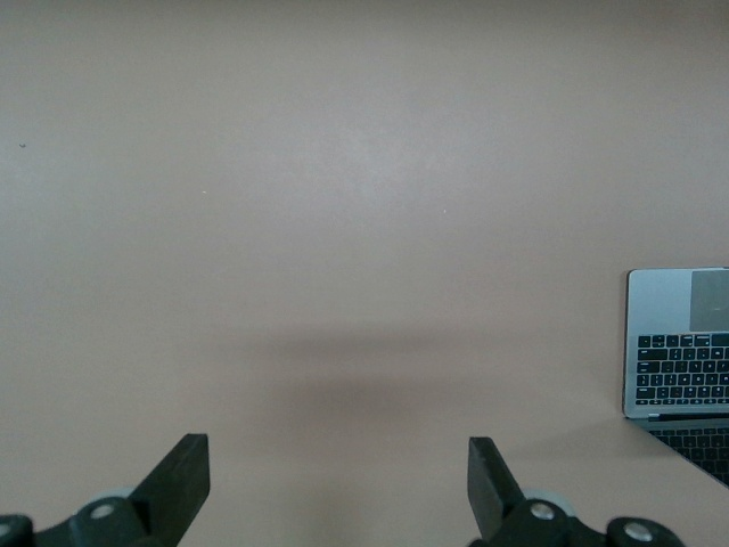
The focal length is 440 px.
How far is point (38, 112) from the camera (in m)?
0.597
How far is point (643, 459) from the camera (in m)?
0.628
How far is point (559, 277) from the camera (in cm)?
60.5
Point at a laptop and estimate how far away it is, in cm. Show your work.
Position in the image: (677, 310)
Edges: (676, 269), (676, 450)
Apparent size = 450 − 269 = 181 px
Real size ≈ 25.7 cm
Depth = focal length × real size ÷ apparent size = 440 × 25.7 ÷ 181 = 62.5 cm
